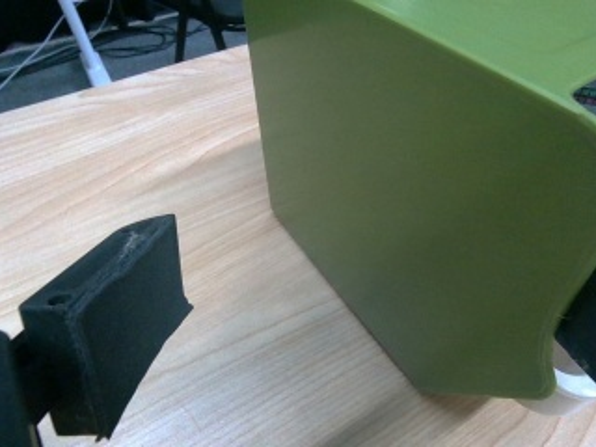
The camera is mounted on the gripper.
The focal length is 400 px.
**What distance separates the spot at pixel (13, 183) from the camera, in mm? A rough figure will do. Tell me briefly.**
In this image, the depth of the spot at pixel (13, 183) is roughly 250 millimetres.

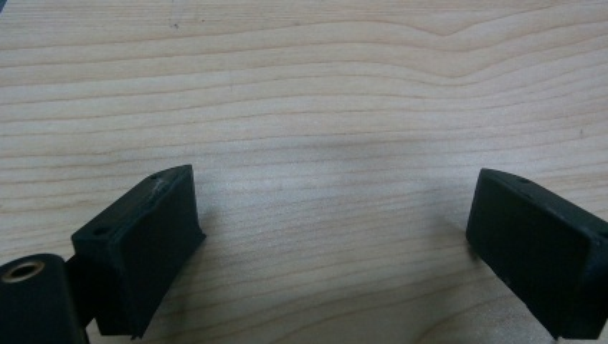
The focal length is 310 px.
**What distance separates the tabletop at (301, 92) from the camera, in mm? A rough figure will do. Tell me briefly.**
In this image, the depth of the tabletop at (301, 92) is roughly 121 millimetres.

